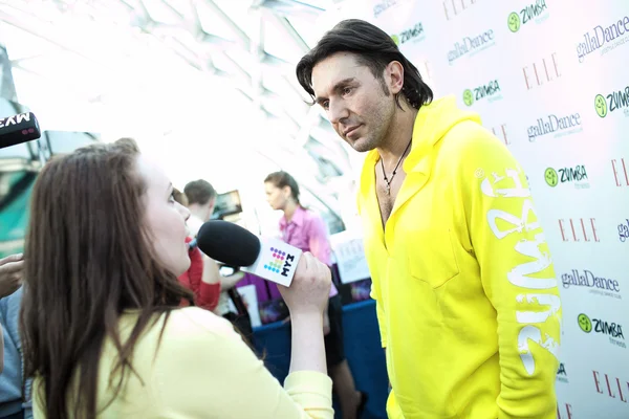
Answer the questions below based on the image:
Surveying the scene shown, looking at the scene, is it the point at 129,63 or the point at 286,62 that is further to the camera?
the point at 129,63

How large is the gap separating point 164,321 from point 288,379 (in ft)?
1.10

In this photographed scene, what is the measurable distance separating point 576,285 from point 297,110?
8.46 metres

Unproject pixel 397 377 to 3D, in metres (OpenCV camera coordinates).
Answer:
(0.22, 0.45, 1.61)

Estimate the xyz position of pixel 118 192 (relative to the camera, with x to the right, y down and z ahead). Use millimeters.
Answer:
(-318, -28, 983)

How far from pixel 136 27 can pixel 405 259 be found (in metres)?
9.15

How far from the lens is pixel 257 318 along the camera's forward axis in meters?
4.35

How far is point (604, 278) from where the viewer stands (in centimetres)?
238

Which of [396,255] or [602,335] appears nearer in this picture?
[396,255]

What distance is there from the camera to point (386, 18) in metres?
3.20

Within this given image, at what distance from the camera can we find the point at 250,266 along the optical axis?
4.10 feet

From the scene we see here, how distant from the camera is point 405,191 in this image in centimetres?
154

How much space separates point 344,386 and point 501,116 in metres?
2.13

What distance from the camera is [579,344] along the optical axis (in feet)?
8.59

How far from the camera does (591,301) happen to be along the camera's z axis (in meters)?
2.50

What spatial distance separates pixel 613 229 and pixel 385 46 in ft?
4.00

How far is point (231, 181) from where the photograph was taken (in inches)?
415

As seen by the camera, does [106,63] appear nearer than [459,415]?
No

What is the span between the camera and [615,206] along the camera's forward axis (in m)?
2.25

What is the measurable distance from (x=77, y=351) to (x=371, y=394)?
361cm

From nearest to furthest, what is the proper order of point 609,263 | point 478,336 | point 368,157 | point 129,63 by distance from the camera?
1. point 478,336
2. point 368,157
3. point 609,263
4. point 129,63

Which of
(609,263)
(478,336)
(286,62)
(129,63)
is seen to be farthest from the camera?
(129,63)

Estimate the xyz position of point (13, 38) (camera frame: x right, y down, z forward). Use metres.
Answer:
(-4.47, -2.54, 8.97)
